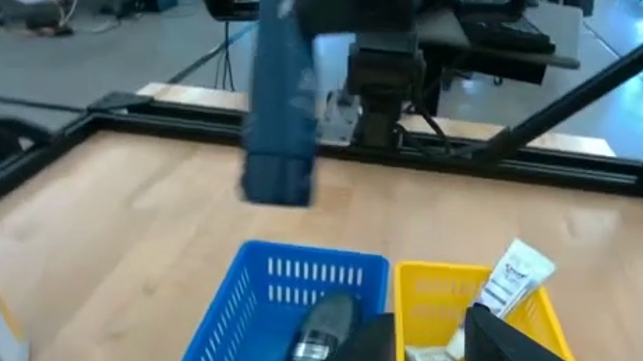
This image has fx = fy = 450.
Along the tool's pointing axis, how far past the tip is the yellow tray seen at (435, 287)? ~22.6 cm
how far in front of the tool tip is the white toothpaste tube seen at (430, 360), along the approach ~18.4 cm
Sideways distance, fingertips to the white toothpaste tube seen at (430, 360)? 2.2 cm to the right
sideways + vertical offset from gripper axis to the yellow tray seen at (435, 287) 2.8 cm to the right, 9.8 cm down
